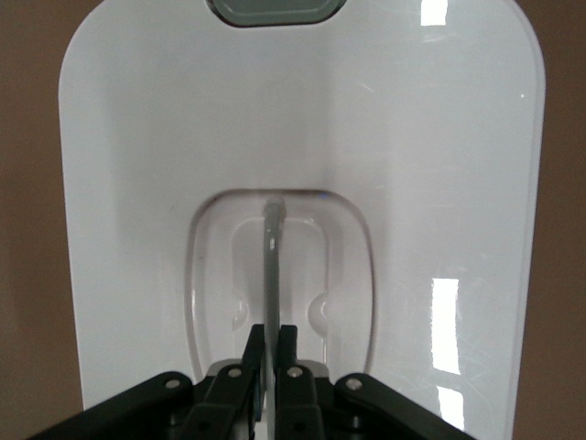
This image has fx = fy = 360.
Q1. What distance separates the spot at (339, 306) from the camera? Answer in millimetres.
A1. Approximately 185 millimetres.

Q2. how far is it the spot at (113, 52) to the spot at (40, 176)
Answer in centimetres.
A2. Around 26.4 centimetres.

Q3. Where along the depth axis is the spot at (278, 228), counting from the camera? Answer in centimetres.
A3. It's 17.7 centimetres away.

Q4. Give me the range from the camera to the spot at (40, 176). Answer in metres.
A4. Estimated at 0.368 metres.

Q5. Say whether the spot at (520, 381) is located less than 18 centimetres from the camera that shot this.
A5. no

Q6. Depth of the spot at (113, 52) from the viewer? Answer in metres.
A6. Somewhere near 0.175 metres.

